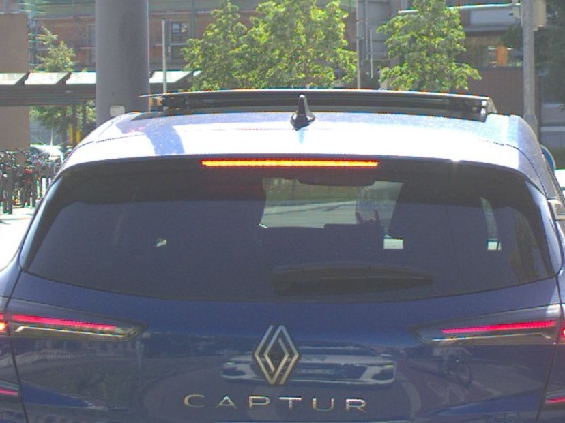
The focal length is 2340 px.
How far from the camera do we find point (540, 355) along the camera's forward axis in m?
4.96

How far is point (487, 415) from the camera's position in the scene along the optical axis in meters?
4.96

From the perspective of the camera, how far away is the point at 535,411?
16.1 ft

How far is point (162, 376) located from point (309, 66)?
57724 millimetres

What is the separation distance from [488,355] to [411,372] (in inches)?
6.9

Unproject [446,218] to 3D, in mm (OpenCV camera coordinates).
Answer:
(367, 16, 5228)

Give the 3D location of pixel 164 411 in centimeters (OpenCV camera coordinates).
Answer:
(-25, 43, 502)

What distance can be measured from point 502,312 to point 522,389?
189 millimetres

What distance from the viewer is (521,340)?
16.4 ft

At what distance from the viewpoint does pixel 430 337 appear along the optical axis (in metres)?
4.95

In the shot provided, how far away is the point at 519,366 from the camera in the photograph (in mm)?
5016

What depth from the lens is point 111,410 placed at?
500cm

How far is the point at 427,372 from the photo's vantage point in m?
4.90

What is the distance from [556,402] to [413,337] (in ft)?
1.14

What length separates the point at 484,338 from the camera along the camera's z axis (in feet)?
16.4

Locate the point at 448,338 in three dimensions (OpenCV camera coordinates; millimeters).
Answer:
(354, 268, 4973)
